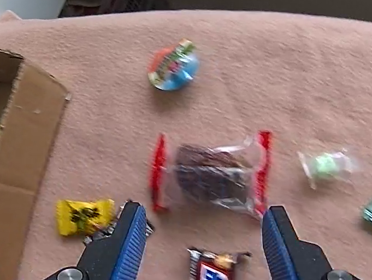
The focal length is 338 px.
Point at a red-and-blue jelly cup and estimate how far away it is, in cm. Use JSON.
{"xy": [175, 65], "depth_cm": 24.4}
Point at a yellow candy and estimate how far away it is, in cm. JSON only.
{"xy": [82, 216], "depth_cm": 23.9}
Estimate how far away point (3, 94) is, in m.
0.321
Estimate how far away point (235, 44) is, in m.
0.256
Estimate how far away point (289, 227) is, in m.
0.103
